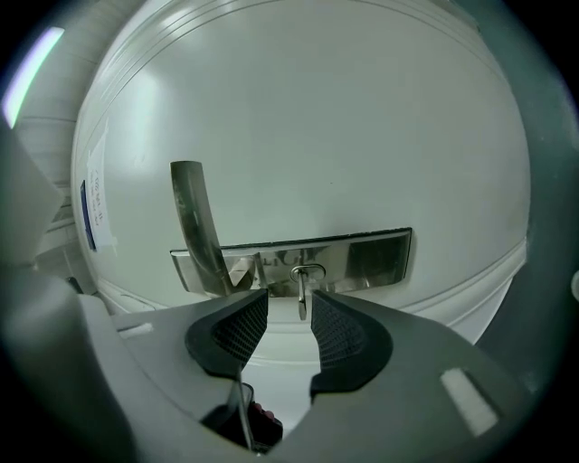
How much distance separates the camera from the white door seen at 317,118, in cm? 11.5
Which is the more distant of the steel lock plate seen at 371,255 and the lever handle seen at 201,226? steel lock plate
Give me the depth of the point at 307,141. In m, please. 0.122
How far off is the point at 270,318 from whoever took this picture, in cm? 17.8
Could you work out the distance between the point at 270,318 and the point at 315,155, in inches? 8.6
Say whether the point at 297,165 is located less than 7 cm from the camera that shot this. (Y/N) N
